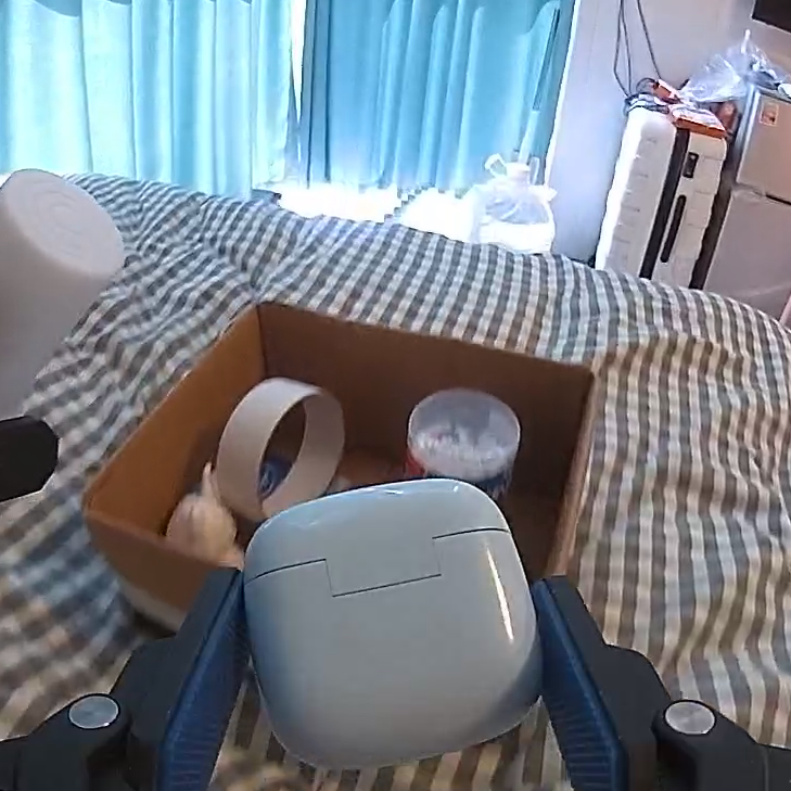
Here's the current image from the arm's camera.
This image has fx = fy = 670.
Question: Planning a pinch grasp on the earbud case: how wide is it?
Answer: 4.7 cm

Question: I need to know which is nearer the camera, the earbud case or the checked bedspread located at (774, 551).
Answer: the earbud case

